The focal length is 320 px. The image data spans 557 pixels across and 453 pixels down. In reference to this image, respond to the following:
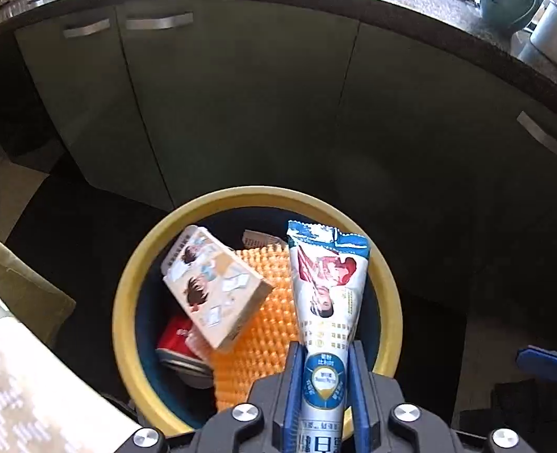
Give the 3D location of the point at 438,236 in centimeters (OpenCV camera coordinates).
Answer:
(32.4, 1.3, 59.7)

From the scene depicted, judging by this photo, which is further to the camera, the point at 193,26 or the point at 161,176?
the point at 161,176

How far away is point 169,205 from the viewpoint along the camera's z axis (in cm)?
92.0

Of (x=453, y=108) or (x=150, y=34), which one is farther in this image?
(x=150, y=34)

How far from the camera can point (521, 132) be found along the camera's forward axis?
33.5 centimetres

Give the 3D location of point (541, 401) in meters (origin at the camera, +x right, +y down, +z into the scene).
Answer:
(0.858, 0.554, 0.674)

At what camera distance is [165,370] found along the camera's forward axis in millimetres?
240

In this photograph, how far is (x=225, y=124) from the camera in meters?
0.559

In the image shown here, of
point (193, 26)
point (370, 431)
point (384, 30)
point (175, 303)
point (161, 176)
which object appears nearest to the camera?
point (370, 431)

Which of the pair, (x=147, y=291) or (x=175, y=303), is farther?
(x=175, y=303)

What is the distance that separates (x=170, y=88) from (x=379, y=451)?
598 mm

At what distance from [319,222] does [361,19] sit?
0.256 m

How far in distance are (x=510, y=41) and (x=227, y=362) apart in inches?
19.23

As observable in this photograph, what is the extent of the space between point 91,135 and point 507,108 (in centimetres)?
89.4

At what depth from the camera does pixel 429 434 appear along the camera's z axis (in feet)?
0.184

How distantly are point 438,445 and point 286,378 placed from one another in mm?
50

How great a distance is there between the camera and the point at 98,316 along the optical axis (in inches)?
32.62

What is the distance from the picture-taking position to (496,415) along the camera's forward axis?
68.7cm

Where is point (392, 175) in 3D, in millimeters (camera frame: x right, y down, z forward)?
(190, -90, 518)

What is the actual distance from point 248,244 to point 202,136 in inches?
14.99

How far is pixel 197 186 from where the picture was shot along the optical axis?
2.548ft

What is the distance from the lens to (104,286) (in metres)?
0.872

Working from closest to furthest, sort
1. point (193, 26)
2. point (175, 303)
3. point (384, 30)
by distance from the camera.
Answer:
1. point (175, 303)
2. point (384, 30)
3. point (193, 26)
